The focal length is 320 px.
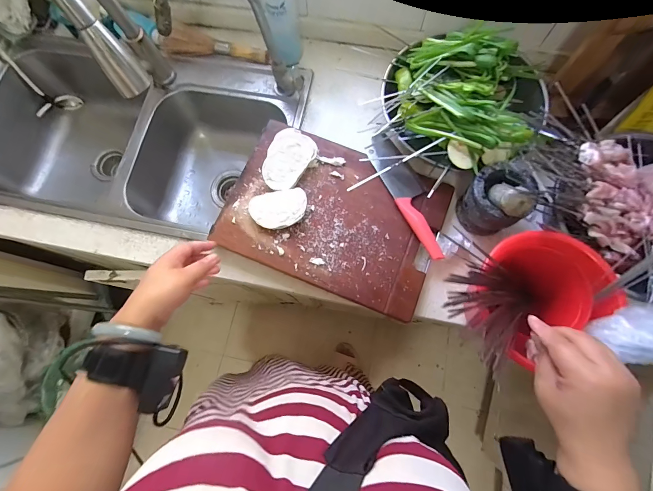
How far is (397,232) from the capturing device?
600 millimetres

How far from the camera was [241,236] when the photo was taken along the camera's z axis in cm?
59.3

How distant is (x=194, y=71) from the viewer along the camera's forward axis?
75.9 centimetres

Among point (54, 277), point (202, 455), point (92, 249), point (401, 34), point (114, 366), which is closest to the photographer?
point (202, 455)

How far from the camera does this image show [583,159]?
516 millimetres

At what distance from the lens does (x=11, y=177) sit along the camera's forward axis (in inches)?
32.18

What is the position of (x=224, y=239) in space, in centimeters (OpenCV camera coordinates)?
(-18.5, -1.1, 58.6)

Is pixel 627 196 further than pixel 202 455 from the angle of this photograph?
Yes

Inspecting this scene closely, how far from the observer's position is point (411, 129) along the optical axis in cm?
57.1

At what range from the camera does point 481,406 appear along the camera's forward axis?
1237 mm

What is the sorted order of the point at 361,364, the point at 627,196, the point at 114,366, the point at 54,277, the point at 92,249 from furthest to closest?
the point at 361,364, the point at 54,277, the point at 92,249, the point at 627,196, the point at 114,366

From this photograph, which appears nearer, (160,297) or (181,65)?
(160,297)

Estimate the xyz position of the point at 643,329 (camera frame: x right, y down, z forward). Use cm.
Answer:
(38.2, 10.1, 38.7)

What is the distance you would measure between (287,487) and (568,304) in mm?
465

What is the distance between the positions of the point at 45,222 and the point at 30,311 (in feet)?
1.890

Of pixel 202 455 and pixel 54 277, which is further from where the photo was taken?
pixel 54 277

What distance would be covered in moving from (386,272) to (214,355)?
3.284ft

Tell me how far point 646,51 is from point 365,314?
1.087 m

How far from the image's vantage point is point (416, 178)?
0.625m

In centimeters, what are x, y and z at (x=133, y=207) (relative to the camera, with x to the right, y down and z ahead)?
(-42.5, -8.4, 71.1)

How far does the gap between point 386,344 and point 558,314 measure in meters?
0.905

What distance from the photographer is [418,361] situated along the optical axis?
4.340ft

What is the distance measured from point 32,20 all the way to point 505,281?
1.225 m
